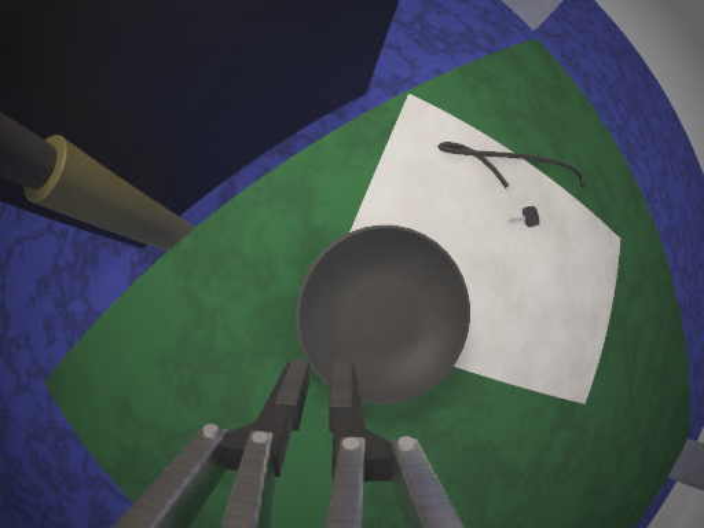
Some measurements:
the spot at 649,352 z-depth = 35 centimeters
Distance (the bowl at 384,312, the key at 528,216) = 21 centimeters
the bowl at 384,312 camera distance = 27 centimeters
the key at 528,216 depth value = 31 centimeters
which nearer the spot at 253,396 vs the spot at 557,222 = The spot at 253,396
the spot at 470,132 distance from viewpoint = 32 centimeters
